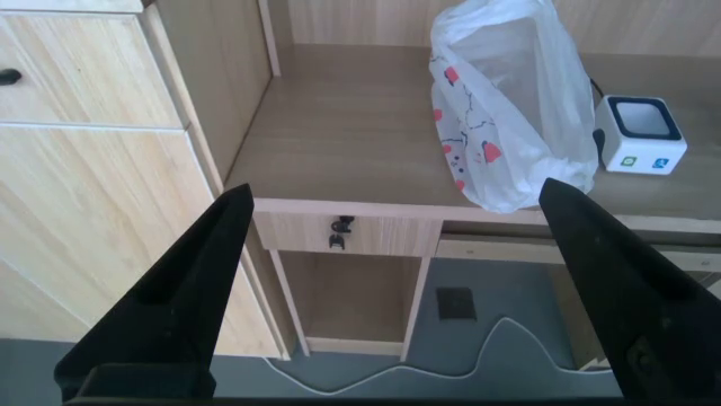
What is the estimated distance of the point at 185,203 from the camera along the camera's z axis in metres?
0.53

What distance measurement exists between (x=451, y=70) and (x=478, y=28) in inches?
4.61

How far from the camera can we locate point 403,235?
0.57 meters

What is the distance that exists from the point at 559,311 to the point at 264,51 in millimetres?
1056

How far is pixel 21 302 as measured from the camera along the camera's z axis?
808mm

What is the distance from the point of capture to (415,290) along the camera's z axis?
0.74 meters

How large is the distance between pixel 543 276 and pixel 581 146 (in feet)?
2.74

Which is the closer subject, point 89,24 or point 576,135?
point 89,24

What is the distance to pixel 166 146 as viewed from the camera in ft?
1.49

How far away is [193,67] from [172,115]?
0.06 meters

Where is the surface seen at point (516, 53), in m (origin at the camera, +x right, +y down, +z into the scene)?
(0.242, -0.243, 0.576)

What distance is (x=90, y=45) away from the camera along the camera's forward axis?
14.35 inches

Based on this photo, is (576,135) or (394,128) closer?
(576,135)

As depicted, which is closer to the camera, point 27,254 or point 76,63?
point 76,63

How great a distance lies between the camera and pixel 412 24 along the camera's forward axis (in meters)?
0.75

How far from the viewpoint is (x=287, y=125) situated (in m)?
0.61

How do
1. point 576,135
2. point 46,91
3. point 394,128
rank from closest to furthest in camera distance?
point 46,91 → point 576,135 → point 394,128

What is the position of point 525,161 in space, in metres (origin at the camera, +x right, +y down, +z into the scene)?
(0.181, -0.053, 0.408)

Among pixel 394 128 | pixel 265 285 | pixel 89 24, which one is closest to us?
pixel 89 24

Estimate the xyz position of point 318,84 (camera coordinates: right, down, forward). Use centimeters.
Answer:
(-7.8, -23.2, 68.6)

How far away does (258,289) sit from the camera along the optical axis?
711 millimetres

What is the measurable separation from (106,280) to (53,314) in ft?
0.89

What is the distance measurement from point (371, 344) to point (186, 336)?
940mm
